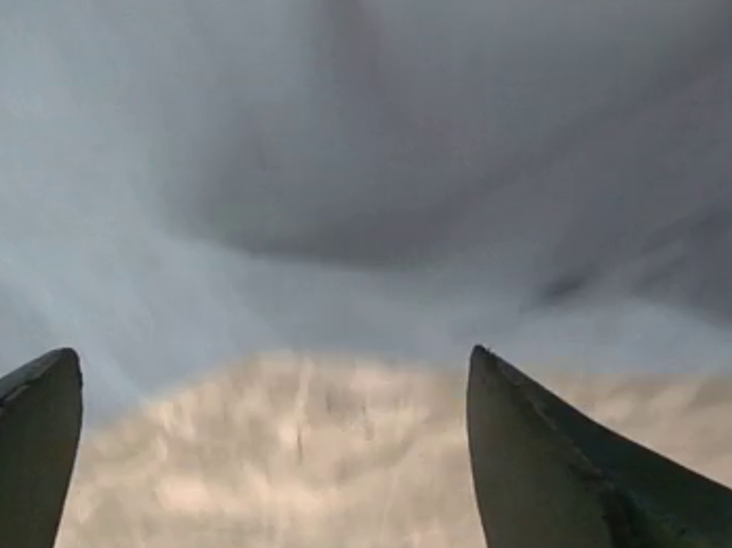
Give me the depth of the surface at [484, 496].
~13.5 centimetres
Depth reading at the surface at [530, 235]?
~18.6 centimetres
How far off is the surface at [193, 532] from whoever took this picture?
~24.3 centimetres
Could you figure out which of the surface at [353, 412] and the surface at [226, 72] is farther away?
the surface at [353, 412]
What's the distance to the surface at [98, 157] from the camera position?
~18.9 centimetres
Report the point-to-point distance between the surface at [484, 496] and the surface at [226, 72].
~10.2 centimetres
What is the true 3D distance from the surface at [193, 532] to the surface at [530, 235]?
~13.5 centimetres
